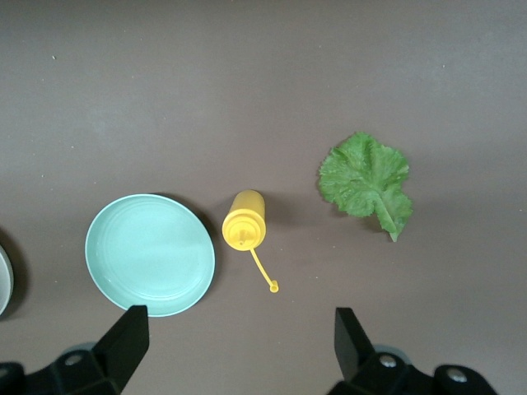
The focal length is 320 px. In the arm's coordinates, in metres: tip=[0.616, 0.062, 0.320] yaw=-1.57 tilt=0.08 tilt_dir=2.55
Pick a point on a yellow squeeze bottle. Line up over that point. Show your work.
Yellow squeeze bottle: pixel (244, 222)
Going straight down, the gripper lands at: (261, 223)
Gap right in the image ≈ -0.017 m
Gap up in the image ≈ 0.004 m
Image right, in the arm's axes = (cos(yaw), sin(yaw)) = (cos(-1.57), sin(-1.57)) = (0.001, -1.000)
Image up, in the arm's axes = (-sin(yaw), cos(yaw)) = (1.000, 0.001)
Move = gap right × image right + gap up × image up = -0.017 × (0.001, -1.000) + 0.004 × (1.000, 0.001) = (0.004, 0.017) m
Target = tip + move = (0.616, 0.062) + (0.004, 0.017) = (0.620, 0.079) m
Length of the move = √(0.004² + 0.017²) = 0.017 m
Already lined up (within 0.02 m)? 0.017 < 0.02, so yes
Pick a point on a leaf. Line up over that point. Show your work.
Leaf: pixel (363, 173)
Going straight down, the gripper lands at: (261, 223)
Gap right in the image ≈ 0.142 m
Gap up in the image ≈ 0.041 m
Image right, in the arm's axes = (cos(yaw), sin(yaw)) = (cos(-1.57), sin(-1.57)) = (0.001, -1.000)
Image up, in the arm's axes = (-sin(yaw), cos(yaw)) = (1.000, 0.001)
Move = gap right × image right + gap up × image up = 0.142 × (0.001, -1.000) + 0.041 × (1.000, 0.001) = (0.041, -0.142) m
Target = tip + move = (0.616, 0.062) + (0.041, -0.142) = (0.657, -0.080) m
Length of the move = √(0.041² + (-0.142)²) = 0.148 m
Already lined up (within 0.02 m)? 0.148 ≥ 0.02, so no
